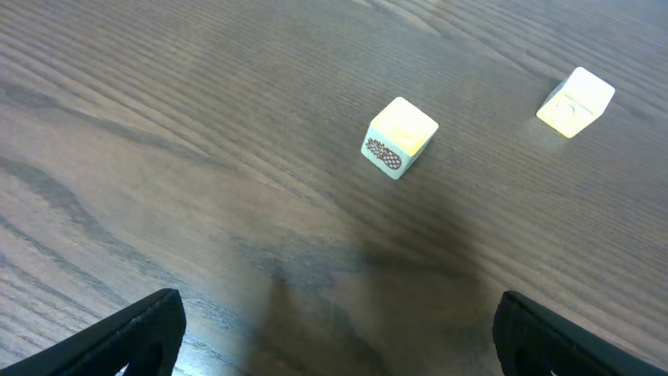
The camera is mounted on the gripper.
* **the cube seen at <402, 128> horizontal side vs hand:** right
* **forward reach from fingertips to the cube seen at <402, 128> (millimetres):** 109
